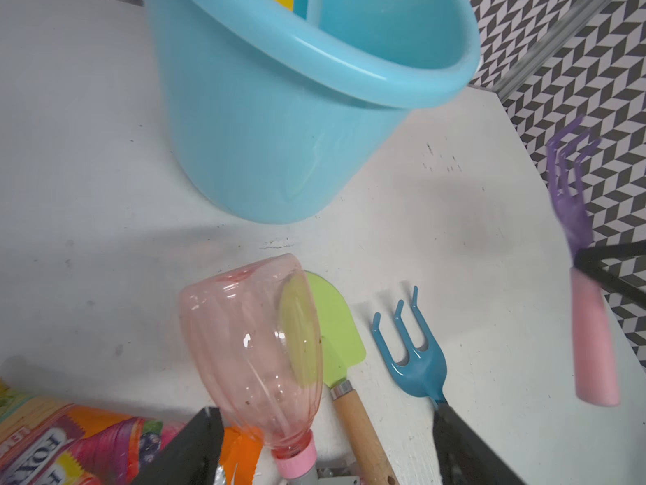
To tow the pink translucent spray bottle near <235, 300> farther from the handle near <369, 453>, which way should the robot drag it, left or right?
Answer:
left
Suppose something hits the handle near <369, 453> on the side opposite the pink translucent spray bottle near <235, 300>. Does the handle near <369, 453> move right or left in the image?
Answer:
left
